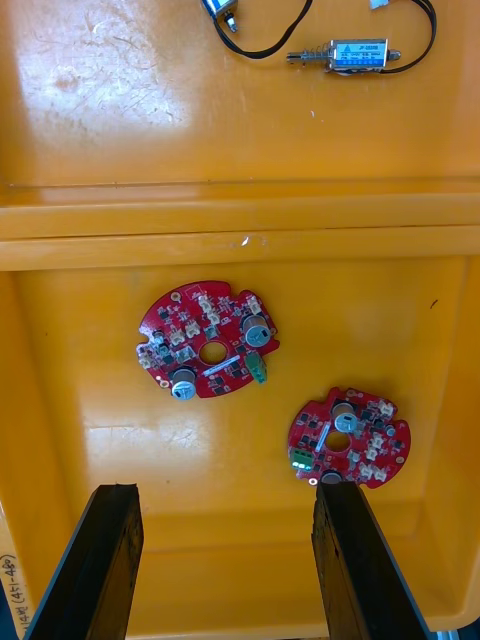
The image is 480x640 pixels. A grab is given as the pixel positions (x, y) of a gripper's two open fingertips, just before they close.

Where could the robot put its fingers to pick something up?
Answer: [[330, 96], [335, 23]]

